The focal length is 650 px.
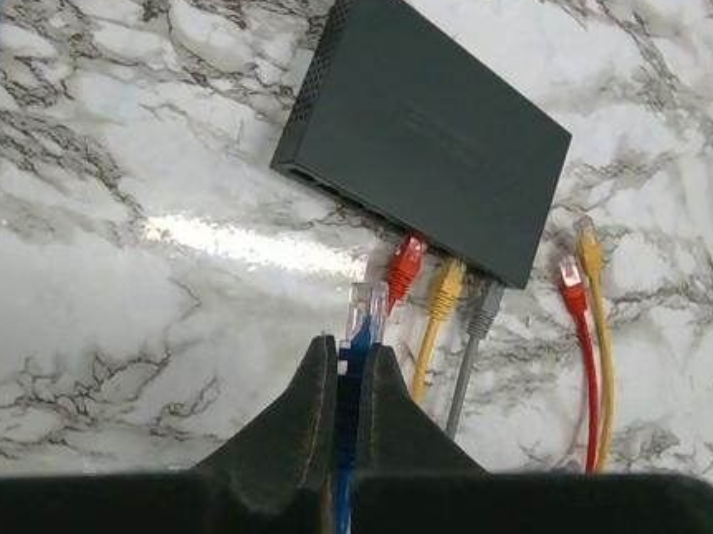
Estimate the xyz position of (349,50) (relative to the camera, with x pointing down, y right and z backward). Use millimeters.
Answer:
(-99, -3, -298)

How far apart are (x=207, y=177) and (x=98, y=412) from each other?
109 millimetres

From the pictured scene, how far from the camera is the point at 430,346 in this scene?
34.2cm

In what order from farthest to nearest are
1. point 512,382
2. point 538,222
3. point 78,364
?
point 512,382 → point 538,222 → point 78,364

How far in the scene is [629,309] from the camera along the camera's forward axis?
0.455 m

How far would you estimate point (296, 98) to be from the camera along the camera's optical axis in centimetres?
31.1

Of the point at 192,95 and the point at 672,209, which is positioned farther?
the point at 672,209

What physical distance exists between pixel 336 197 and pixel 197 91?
3.22 inches

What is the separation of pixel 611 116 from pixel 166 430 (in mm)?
348

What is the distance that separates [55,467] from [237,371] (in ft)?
0.270

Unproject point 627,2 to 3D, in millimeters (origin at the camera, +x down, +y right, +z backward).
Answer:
(-186, 190, -445)

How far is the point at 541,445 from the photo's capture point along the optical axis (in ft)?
1.347

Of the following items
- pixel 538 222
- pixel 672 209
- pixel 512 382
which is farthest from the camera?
pixel 672 209

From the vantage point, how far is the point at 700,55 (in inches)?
19.50

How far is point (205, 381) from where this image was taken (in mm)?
292

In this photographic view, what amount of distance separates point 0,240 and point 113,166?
0.051 meters

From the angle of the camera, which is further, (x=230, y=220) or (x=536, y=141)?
(x=536, y=141)

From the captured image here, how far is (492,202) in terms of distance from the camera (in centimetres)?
34.7

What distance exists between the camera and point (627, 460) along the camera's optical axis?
0.461 meters

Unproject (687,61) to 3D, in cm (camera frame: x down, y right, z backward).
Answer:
(-15.8, 25.5, -48.6)

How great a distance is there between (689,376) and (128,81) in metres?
0.456

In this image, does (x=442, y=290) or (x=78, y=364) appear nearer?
(x=78, y=364)

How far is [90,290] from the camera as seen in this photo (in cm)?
26.6
